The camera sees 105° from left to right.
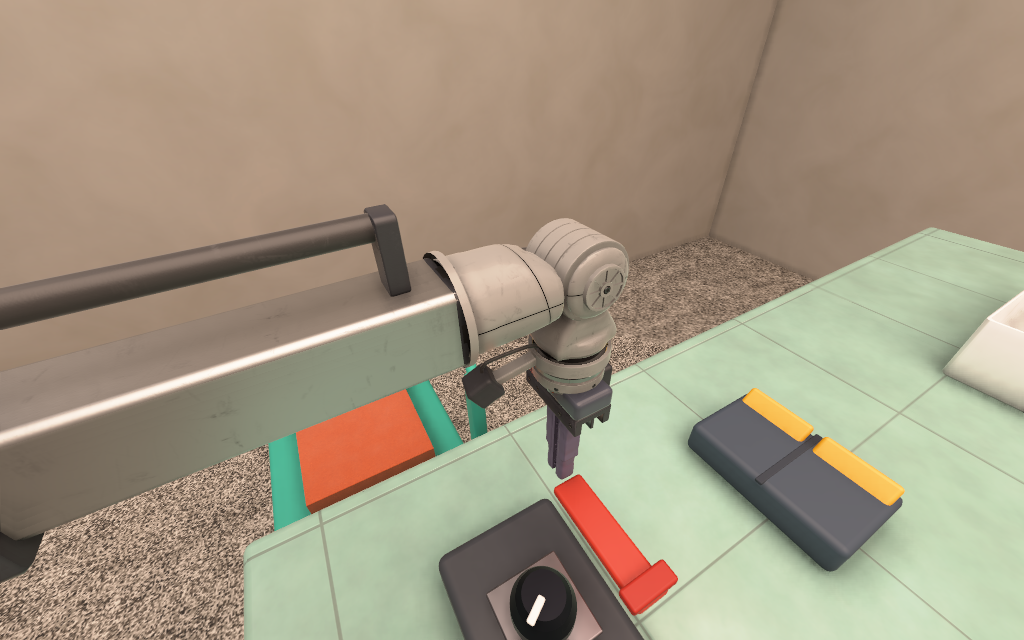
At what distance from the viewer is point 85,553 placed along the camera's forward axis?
1.236 m

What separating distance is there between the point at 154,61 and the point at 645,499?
5.619 ft

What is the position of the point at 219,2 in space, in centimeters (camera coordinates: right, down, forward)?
(-86.3, -93.7, 116.0)

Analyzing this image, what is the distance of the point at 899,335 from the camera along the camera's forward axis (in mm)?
843

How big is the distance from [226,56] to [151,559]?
1.580 m

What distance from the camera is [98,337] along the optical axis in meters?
1.432

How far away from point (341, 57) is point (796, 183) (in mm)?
2525

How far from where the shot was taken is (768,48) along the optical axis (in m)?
2.287

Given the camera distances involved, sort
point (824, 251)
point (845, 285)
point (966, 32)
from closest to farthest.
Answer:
point (845, 285) → point (966, 32) → point (824, 251)

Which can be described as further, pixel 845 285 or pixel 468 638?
pixel 845 285

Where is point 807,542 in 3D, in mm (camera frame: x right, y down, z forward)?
(367, 276, 488)

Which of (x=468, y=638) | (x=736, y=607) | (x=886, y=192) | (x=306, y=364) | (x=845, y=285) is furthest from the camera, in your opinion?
(x=886, y=192)

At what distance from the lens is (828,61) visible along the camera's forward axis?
206.9 cm

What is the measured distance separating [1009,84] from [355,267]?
9.260ft

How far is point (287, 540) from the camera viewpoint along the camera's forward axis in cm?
52.8

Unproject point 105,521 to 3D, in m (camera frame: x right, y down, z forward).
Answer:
(-1.363, 0.676, 1.317)

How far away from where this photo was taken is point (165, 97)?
1205mm

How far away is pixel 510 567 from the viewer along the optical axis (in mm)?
450

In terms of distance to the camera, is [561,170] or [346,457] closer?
[346,457]

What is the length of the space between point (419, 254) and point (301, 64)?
832 millimetres

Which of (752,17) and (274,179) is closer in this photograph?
(274,179)

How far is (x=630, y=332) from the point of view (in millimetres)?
2073

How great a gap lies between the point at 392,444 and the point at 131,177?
1.243 meters
